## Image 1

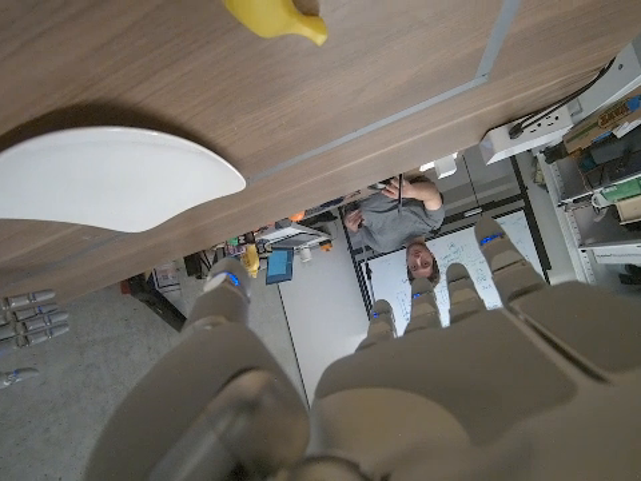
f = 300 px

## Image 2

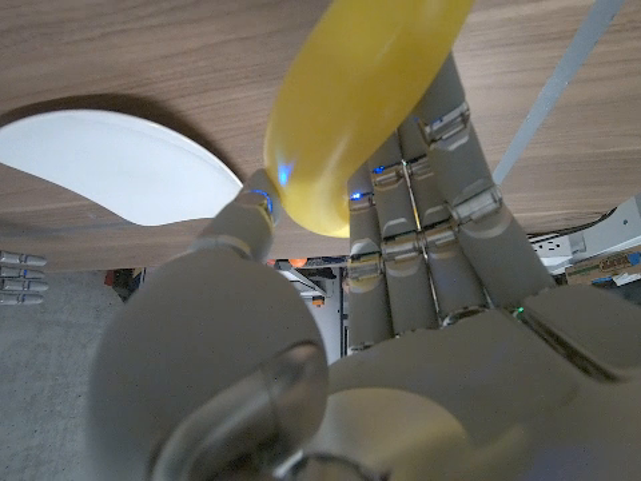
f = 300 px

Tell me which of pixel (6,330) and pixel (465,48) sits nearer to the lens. It's pixel (465,48).
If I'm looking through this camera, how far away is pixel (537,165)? 331mm.
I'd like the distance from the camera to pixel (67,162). I'd say 308mm.
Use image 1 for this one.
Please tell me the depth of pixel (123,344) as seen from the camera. 1194mm, roughly.
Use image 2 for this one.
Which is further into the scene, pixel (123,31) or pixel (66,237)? Pixel (66,237), by depth.
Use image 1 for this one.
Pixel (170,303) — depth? I'd estimate 1070mm.
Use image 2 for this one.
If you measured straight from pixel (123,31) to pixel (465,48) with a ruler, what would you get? About 225mm, straight-line.
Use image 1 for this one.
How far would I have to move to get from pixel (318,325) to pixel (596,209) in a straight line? roughly 2104mm
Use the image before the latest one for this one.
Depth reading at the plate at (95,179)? It's 326mm away.
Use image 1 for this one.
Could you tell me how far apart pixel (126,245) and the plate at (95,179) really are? I'd say 296mm.
